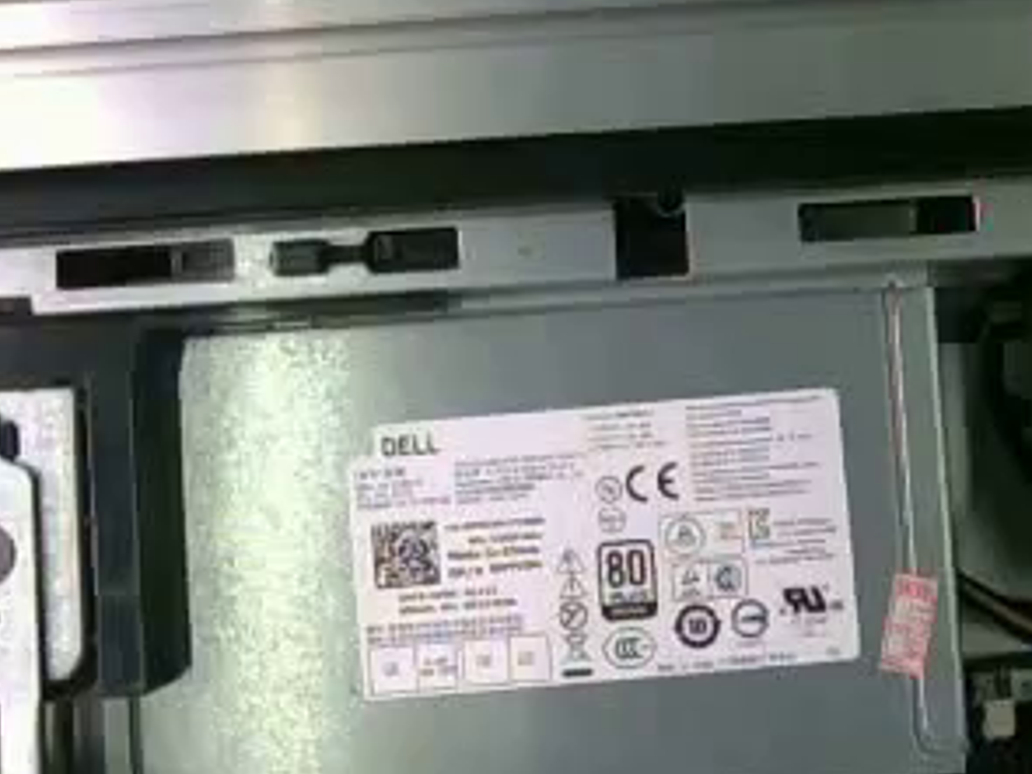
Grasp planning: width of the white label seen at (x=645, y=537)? Roughly 4 cm.
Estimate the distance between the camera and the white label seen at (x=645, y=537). Roughly 22 cm.
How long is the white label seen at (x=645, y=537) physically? Roughly 8 cm.
